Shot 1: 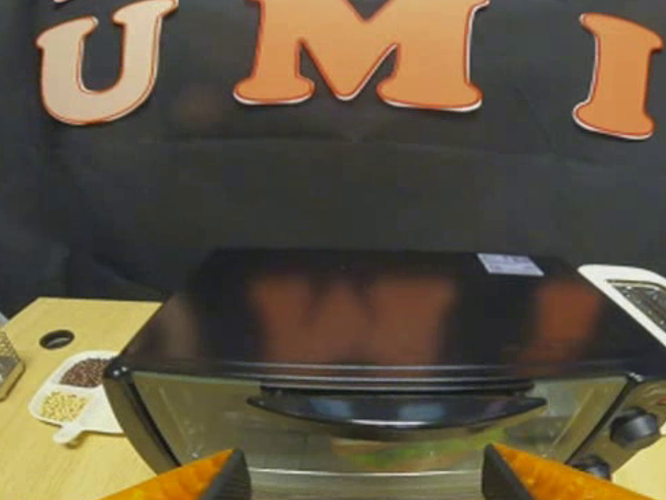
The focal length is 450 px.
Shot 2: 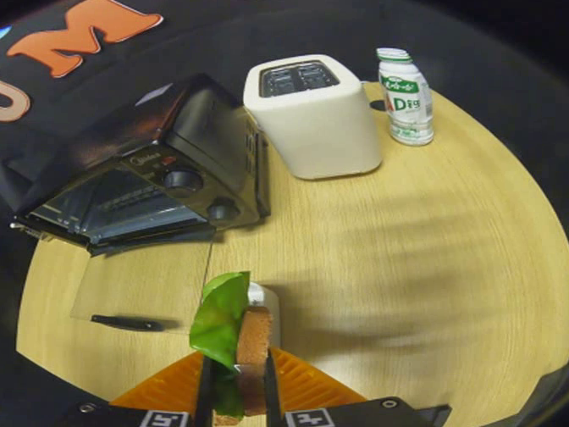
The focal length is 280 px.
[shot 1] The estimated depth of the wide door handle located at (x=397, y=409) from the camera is 20 centimeters.
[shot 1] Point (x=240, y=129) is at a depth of 74 centimeters.
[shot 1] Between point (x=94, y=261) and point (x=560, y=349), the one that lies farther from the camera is point (x=94, y=261).
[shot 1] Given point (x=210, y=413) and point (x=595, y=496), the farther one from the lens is point (x=210, y=413).
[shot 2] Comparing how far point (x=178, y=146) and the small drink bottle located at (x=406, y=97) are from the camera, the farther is the small drink bottle located at (x=406, y=97).
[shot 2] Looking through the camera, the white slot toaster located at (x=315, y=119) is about 27 centimeters away.
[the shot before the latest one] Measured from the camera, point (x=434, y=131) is 72 centimeters away.
